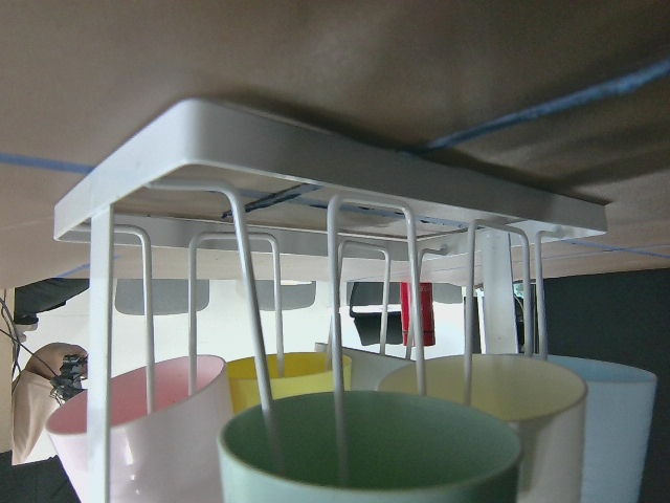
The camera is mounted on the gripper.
I need the actual distance from the surface at (201,408) to the surface at (557,64), not the on-screen one. Measure in m. 0.171 m
Depth check: which is nearer the camera, the surface at (228,159) or the surface at (274,39)? The surface at (274,39)
At what distance from the camera does the surface at (201,408) appear (m)? 0.196 m
Give the depth of the surface at (638,121) relative to the camera. Measure in m. 0.130 m
Who's farther from the camera here, the surface at (404,451) or the surface at (557,64)? The surface at (404,451)
Tell me the distance from the camera to the surface at (42,88). Measure in m. 0.100 m
In the actual world, the surface at (638,121) is how far from the surface at (274,39) (m)? 0.102 m
